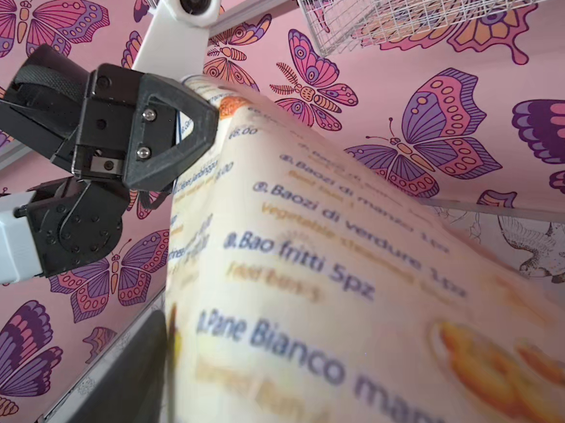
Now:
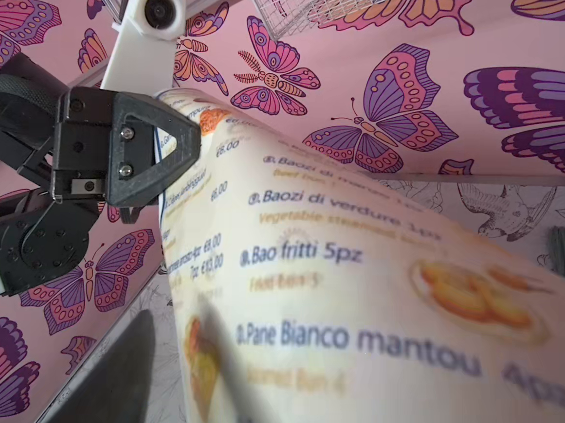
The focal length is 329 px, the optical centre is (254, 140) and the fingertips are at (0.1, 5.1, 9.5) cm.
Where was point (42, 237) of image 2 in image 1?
[78, 223]
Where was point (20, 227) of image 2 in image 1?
[59, 211]
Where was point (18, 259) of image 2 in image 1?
[56, 242]
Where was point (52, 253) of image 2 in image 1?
[88, 238]
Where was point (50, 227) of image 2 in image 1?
[85, 214]
